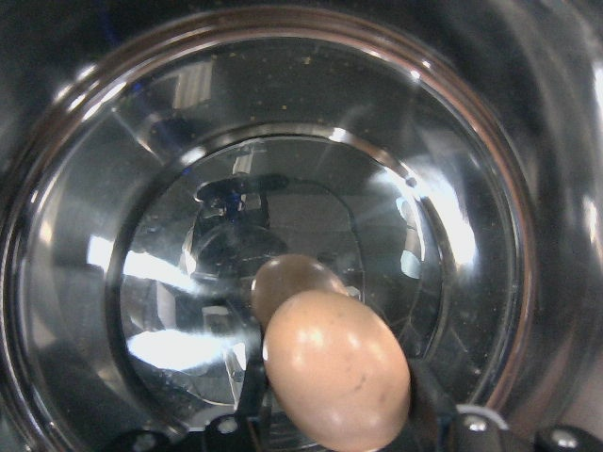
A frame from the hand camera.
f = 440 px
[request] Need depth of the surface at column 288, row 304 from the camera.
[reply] 0.115 m
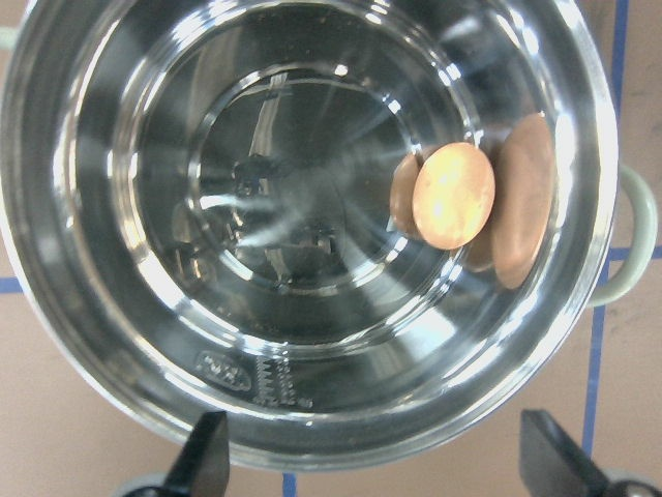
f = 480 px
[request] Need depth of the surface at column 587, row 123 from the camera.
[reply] 0.192 m
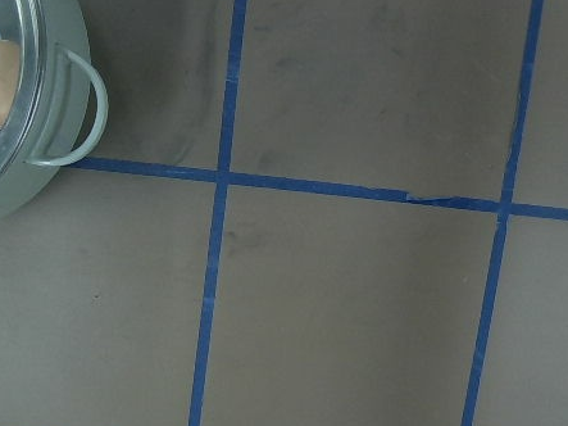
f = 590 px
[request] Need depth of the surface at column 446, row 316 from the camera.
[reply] 0.516 m
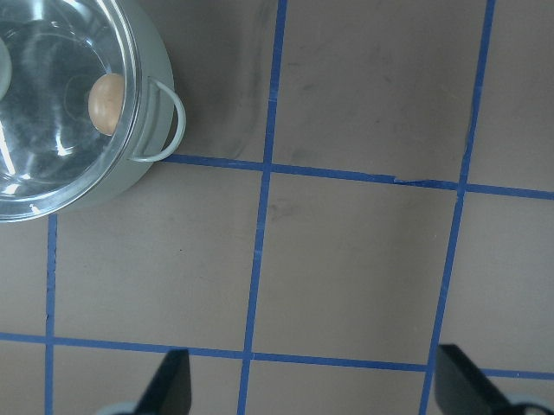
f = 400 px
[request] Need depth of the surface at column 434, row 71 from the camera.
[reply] 0.463 m
